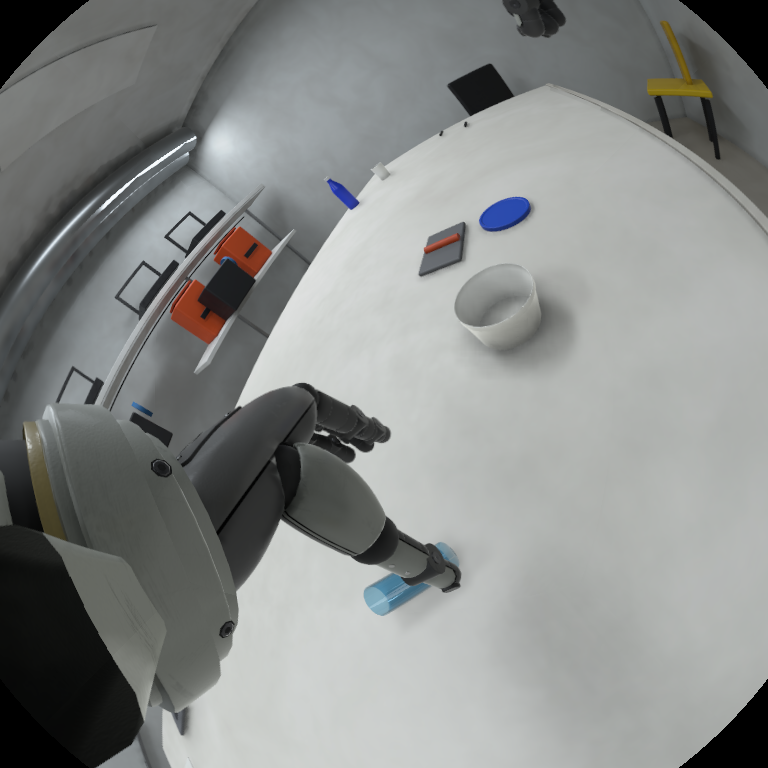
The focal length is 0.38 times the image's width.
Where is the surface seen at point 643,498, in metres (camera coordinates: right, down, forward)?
(0.198, 0.087, 0.147)

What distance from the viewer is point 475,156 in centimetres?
69.2

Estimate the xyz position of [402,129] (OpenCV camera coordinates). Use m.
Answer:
(0.179, -2.463, 2.065)

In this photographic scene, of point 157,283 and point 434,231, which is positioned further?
point 157,283

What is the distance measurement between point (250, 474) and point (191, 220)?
4.175 m

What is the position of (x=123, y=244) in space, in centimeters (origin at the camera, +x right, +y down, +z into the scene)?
(-295.6, -158.3, 209.5)

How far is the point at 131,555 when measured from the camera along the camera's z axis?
0.071ft

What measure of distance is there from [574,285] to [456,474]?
25.7 centimetres

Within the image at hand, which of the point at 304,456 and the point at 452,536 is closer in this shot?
the point at 304,456

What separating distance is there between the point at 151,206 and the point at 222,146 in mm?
1149

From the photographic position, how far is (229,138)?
2.267m

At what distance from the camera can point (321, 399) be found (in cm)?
12.3

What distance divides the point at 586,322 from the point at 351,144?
3.228m

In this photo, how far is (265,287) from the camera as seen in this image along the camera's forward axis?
3.536m

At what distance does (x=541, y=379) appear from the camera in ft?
0.862

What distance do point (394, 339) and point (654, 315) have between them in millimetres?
368

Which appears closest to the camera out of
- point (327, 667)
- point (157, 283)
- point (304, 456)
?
point (304, 456)

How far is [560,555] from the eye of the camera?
172 mm

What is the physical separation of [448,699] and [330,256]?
3.914 feet

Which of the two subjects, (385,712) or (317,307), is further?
(317,307)

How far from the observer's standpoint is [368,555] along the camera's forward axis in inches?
3.18

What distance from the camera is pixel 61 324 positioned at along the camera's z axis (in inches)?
62.56

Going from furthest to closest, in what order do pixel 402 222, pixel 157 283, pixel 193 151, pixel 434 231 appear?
pixel 193 151, pixel 157 283, pixel 402 222, pixel 434 231
